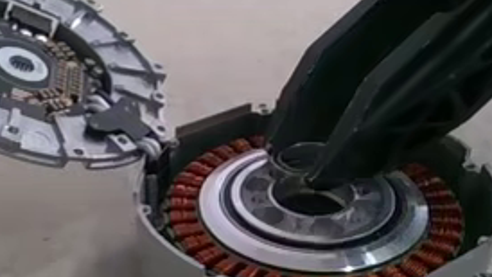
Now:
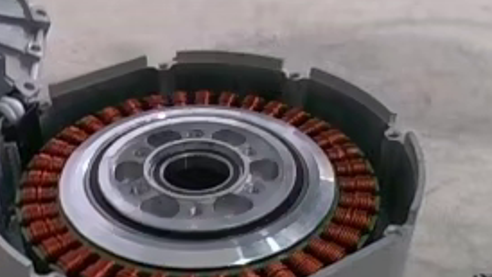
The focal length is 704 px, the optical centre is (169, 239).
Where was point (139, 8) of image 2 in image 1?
[218, 56]
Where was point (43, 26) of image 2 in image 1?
[161, 77]
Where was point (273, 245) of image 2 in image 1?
[376, 258]
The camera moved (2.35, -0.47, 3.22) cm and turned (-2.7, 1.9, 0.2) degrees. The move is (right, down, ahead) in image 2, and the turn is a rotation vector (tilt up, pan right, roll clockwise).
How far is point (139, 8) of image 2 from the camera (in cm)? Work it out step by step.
Same point in image 1: (218, 56)
Lens distortion: small
Without the rotation = (218, 56) rotated by (2.7, -1.9, -0.2) degrees = (194, 20)
Disparity in x = 194 - 139 = 55 px
Pixels from centre = 194 - 169 = 25 px
Depth = (focal length * move right - pixels from centre * move ahead) / disparity = (704 * 2.35 - 25 * 3.22) / 55 = (1654.4 - 80.5) / 55 = 1573.9 / 55 = 28.6 cm
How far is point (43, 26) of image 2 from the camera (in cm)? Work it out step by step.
Same point in image 1: (161, 77)
Lens distortion: small
Without the rotation = (161, 77) rotated by (2.7, -1.9, -0.2) degrees = (137, 42)
Disparity in x = 137 - 43 = 94 px
Pixels from centre = 137 - 169 = -32 px
Depth = (focal length * move right - pixels from centre * move ahead) / disparity = (704 * 2.35 - (-32) * 3.22) / 94 = (1654.4 - (-103.04)) / 94 = 1757.44 / 94 = 18.7 cm
